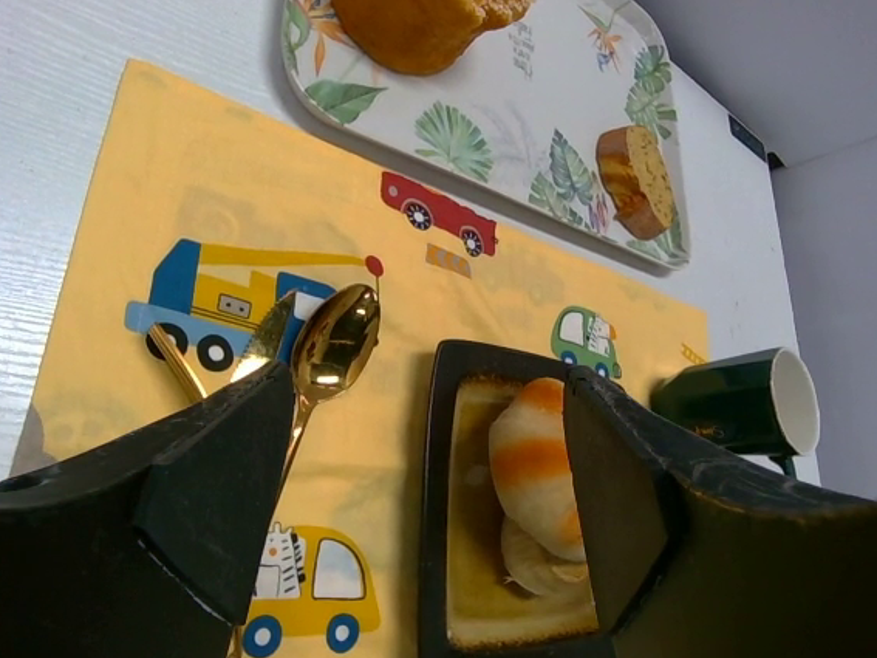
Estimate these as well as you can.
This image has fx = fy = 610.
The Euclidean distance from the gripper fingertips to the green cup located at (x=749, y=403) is 0.393 m.
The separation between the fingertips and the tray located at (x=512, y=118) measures 0.383 m.
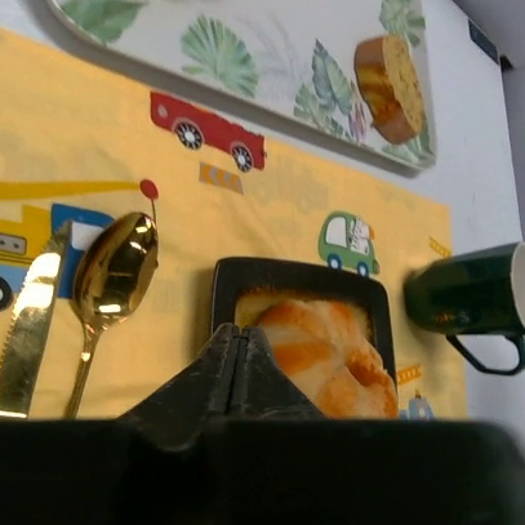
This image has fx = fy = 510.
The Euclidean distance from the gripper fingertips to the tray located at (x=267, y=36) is 0.336 m.
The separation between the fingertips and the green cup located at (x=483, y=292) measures 0.357 m.
